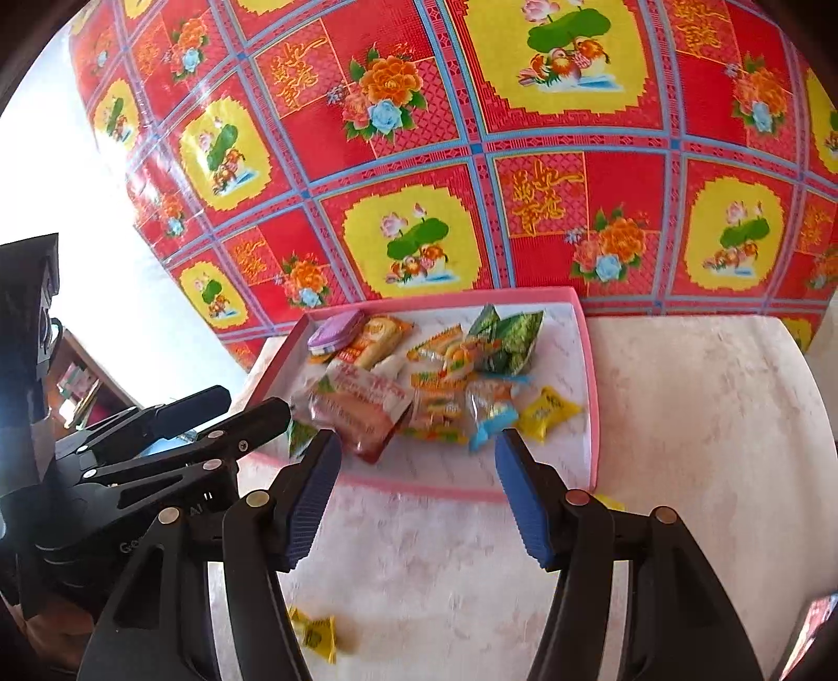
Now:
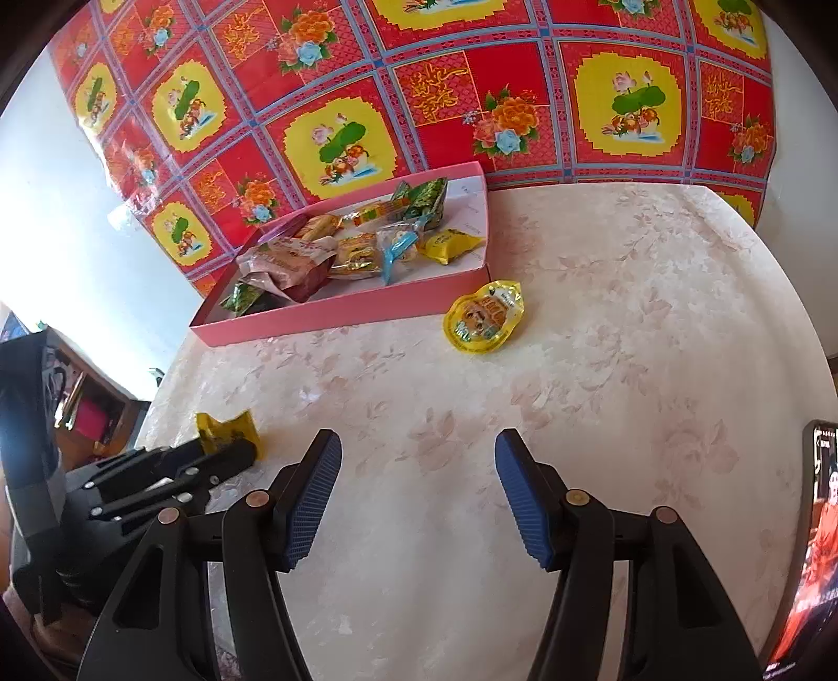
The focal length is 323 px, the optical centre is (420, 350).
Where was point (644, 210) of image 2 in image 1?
[729, 367]
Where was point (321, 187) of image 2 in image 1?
[385, 285]
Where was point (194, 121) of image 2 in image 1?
[231, 176]
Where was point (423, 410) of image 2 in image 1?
[510, 610]
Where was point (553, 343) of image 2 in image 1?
hidden
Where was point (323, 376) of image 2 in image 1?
[401, 554]
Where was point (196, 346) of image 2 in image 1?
hidden
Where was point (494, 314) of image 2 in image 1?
hidden
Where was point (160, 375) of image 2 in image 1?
hidden
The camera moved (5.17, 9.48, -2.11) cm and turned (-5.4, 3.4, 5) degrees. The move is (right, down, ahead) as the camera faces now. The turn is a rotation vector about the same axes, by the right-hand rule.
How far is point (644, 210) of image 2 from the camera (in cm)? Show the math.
In image 1: (729, 367)
Lens distortion: too large to triangulate
Depth ≈ 20.9 cm
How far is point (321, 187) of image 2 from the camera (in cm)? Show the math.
In image 1: (385, 285)
Lens distortion: too large to triangulate
Depth ≈ 31.4 cm
